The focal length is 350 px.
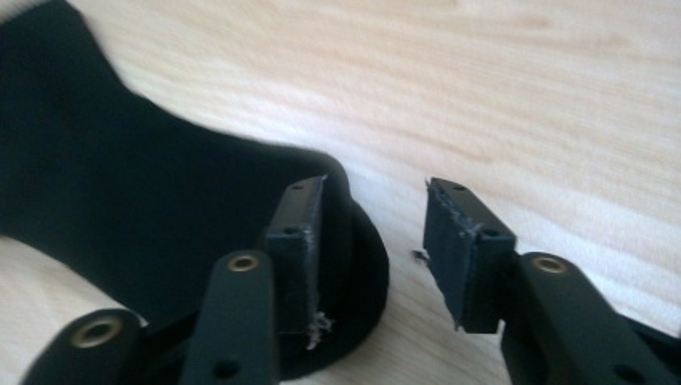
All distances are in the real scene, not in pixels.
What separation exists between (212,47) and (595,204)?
0.202 metres

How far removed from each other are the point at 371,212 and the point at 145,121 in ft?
0.393

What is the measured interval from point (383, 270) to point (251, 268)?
0.062 meters

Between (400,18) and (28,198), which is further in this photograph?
(400,18)

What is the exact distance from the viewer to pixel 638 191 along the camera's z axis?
140 mm

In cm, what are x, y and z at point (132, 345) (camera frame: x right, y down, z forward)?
(-3.2, 2.3, 5.3)

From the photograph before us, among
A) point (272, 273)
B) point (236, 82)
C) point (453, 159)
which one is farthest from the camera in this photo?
point (236, 82)

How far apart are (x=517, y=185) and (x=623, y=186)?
0.042 metres

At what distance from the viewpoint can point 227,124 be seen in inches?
6.69

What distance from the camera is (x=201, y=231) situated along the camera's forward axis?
130 millimetres

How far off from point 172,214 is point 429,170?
0.351 ft

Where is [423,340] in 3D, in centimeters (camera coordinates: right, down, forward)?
(2.9, 5.1, 12.0)

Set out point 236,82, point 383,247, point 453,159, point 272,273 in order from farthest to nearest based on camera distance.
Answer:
point 236,82, point 453,159, point 383,247, point 272,273

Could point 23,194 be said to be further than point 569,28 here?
No

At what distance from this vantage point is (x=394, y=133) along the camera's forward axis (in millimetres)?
160

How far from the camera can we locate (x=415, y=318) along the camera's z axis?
0.406ft

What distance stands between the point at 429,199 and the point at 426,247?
0.015 m

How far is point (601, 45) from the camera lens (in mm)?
176

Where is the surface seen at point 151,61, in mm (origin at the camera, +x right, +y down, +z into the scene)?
(-105, -73, 194)

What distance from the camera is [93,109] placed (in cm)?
17.6

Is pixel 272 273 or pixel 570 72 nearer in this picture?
pixel 272 273

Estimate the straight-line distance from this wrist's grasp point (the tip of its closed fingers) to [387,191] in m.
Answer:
0.037

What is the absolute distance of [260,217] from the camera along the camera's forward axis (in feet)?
0.423

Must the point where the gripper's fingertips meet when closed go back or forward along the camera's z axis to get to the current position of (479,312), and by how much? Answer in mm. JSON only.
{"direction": "back", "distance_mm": 36}

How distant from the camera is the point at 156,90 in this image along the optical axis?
184mm

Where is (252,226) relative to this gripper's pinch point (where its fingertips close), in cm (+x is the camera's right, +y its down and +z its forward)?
(-4.0, 0.6, 1.5)

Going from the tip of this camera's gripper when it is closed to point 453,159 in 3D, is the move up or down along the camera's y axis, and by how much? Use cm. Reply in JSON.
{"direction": "up", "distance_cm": 2.1}
